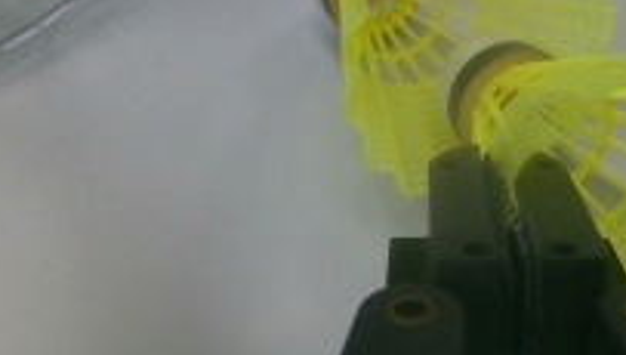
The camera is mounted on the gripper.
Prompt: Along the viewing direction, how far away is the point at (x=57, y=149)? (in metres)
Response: Around 0.210 metres.

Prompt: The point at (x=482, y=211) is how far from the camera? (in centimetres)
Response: Around 8.5 centimetres.

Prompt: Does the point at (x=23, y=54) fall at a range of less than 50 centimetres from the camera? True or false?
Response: True.

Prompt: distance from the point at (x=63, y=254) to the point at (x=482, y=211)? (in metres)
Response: Around 0.133 metres.

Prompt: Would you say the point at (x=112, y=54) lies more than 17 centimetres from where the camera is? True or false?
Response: True.

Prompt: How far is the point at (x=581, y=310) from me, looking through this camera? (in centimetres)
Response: Around 7.3 centimetres.

